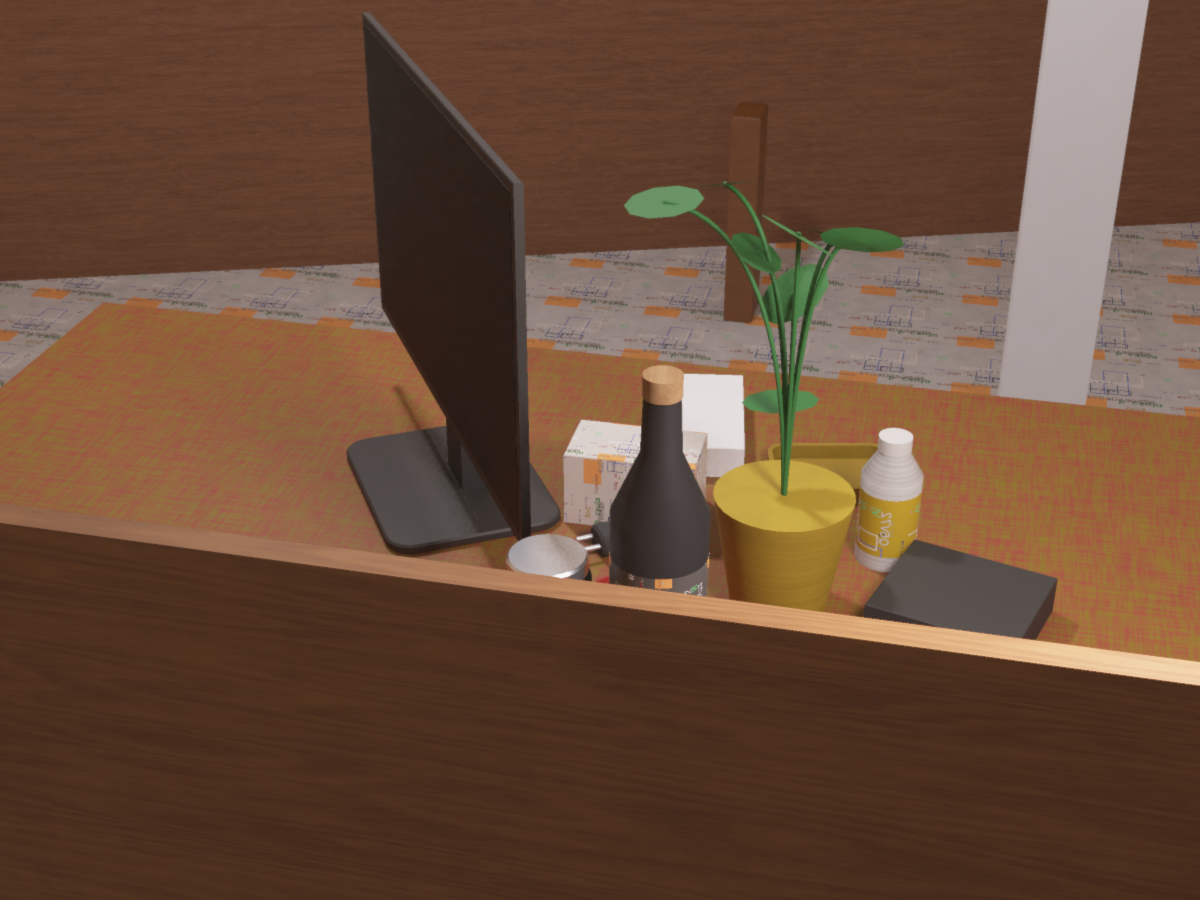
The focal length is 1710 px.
* **straight-line distance the surface at (x=541, y=500) to the box @ (x=963, y=593):** 1.4 ft
* **depth of the box @ (x=963, y=593):** 4.8 ft
* **the bottle @ (x=888, y=502) distance from lens:** 5.0 ft
* **the surface at (x=533, y=572) / the bottle @ (x=888, y=502) distance:** 1.2 ft
* **measured depth of the surface at (x=527, y=426):** 4.5 ft
* **lens-to-monitor @ (x=448, y=319) distance:** 5.1 ft
* **farther target (the surface at (x=872, y=493), the surface at (x=533, y=572)):** The surface at (x=872, y=493)
